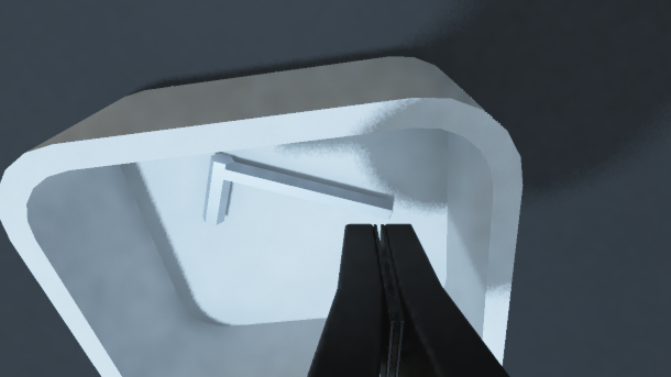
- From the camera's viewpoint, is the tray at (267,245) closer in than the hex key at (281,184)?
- no
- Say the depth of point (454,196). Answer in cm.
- around 13.9 cm
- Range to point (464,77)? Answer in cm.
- around 13.2 cm
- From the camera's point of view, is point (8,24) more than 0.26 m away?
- no
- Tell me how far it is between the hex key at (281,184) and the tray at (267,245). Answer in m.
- around 0.036 m
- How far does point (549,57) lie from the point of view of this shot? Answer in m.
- around 0.128 m
